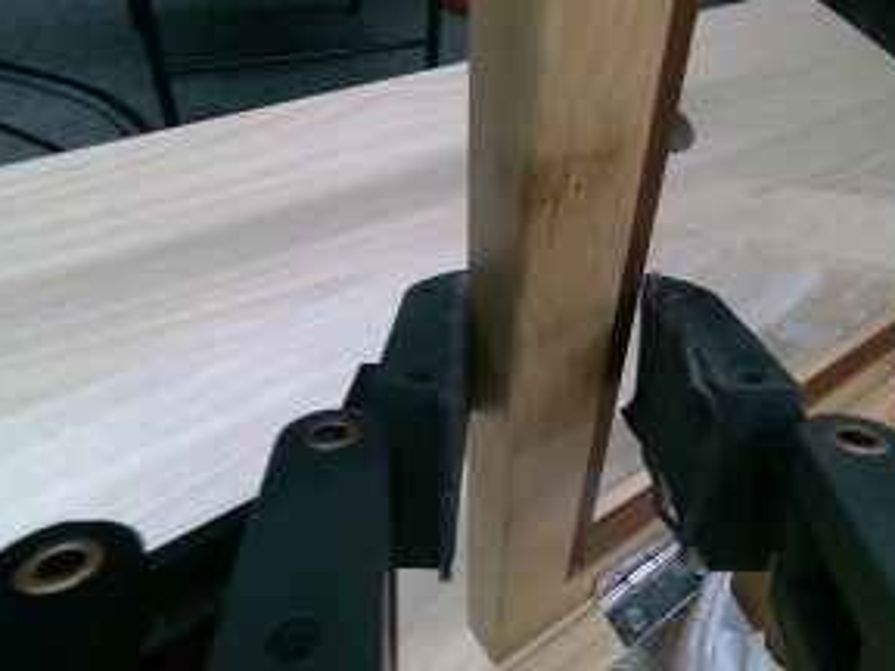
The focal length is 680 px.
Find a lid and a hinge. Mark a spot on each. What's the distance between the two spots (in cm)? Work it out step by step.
Lid: at (856, 209), depth ~ 38.9 cm
Hinge: at (647, 585), depth ~ 16.4 cm
Offset in the image plane ~ 20.9 cm
Depth offset = 38.9 - 16.4 = 22.5 cm
Distance = sqrt(offset in the image plane**2 + depth offset**2) = sqrt(20.9**2 + 22.5**2) = 30.7 cm
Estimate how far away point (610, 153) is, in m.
0.070
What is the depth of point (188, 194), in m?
0.297
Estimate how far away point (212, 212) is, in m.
0.293
